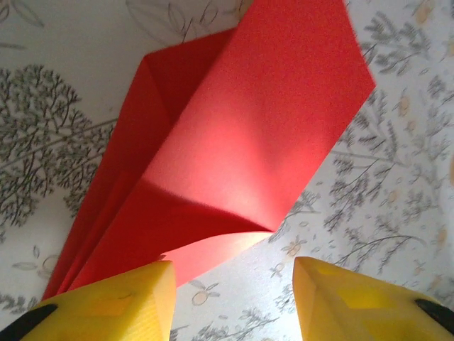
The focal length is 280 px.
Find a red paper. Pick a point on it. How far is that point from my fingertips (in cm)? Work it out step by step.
Where the fingertips would meet: pixel (234, 272), depth ≈ 9.4 cm
Red paper: pixel (153, 191), depth ≈ 11.3 cm
Ahead = object depth - fingertip depth = 11.3 - 9.4 = 1.9 cm
Right of the fingertips ≈ -3.3 cm
Down from the fingertips ≈ -2.6 cm
Total distance = √(ahead² + right² + down²) = √(1.9² + (-3.3)² + (-2.6)²) = 4.6 cm
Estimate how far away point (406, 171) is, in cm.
21.3
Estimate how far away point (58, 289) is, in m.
0.11
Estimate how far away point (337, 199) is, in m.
0.18
